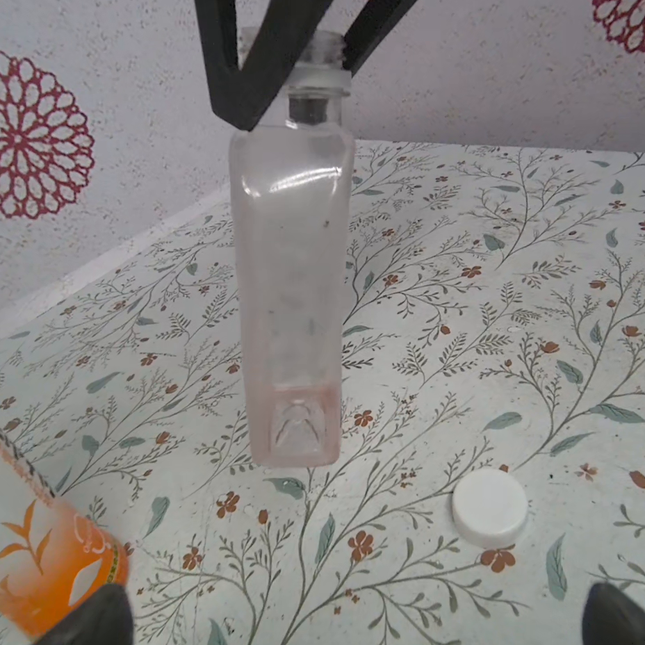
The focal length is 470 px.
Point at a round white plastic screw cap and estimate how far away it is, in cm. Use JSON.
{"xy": [486, 495], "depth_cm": 25.8}
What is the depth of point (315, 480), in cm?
30.5
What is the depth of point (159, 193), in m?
0.684
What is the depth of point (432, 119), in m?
0.717
